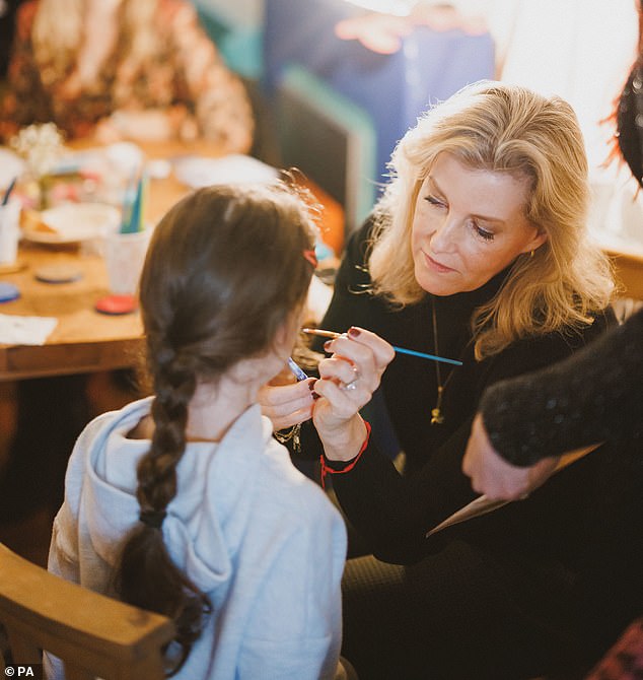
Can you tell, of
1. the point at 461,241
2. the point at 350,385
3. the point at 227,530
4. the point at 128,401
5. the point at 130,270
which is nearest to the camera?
the point at 227,530

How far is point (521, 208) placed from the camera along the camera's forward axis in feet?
4.12

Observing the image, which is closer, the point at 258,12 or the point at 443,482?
the point at 443,482

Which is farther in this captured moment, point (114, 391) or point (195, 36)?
point (195, 36)

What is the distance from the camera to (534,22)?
200 centimetres

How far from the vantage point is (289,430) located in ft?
4.23

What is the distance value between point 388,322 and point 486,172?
16.8 inches

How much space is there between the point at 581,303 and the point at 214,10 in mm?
2509

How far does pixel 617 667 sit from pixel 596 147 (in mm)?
1384

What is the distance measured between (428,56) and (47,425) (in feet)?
5.32

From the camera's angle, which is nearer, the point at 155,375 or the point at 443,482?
the point at 155,375

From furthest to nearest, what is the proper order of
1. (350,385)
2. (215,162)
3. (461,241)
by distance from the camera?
1. (215,162)
2. (461,241)
3. (350,385)

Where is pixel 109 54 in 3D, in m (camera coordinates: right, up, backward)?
(-0.93, 1.24, -3.21)

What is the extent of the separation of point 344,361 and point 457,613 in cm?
56

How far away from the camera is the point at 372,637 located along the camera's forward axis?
51.5 inches

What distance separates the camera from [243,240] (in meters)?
0.85

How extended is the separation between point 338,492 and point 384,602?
260mm

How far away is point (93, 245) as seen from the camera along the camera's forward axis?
2086 millimetres

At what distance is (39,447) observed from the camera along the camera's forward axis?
2289 mm

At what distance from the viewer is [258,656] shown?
881mm

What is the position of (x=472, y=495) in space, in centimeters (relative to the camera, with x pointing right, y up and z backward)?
(25, -26, -123)

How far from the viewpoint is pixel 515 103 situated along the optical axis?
1255mm

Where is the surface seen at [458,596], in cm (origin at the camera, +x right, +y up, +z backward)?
(25, -46, -132)
